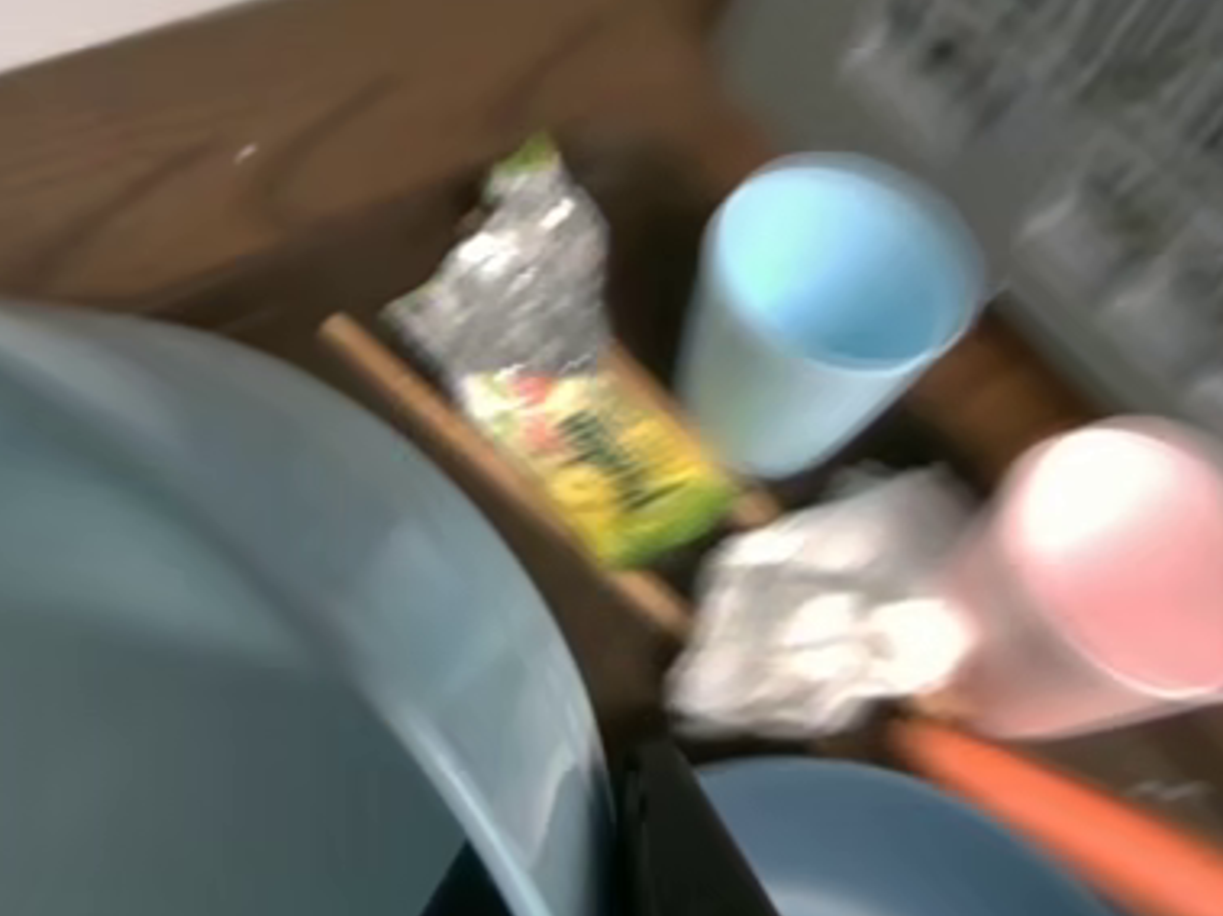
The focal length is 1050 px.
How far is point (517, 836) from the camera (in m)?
0.063
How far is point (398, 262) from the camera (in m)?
0.380
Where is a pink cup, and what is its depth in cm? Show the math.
Position in the image: (1131, 582)
Opposite edges: (1091, 426), (1157, 715)
Span in the image = sqrt((1157 - 1091)^2 + (715 - 426)^2) = 296 px
Physical span: about 7.6 cm
Depth = focal length * physical span / span in the image = 1050 * 7.6 / 296 = 27.0 cm
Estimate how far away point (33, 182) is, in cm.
37.5
